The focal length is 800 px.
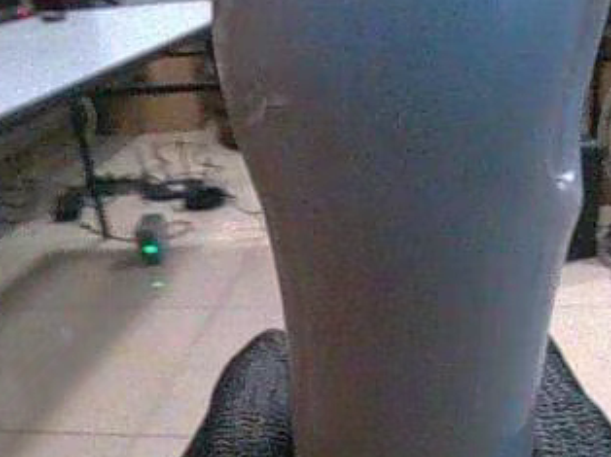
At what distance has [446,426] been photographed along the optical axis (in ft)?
0.18

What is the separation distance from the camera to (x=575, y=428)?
0.222 feet

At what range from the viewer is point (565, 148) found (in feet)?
0.20

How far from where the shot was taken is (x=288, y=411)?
6.7 centimetres

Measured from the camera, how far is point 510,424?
5.6 cm

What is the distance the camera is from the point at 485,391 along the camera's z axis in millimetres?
55

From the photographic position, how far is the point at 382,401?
55mm
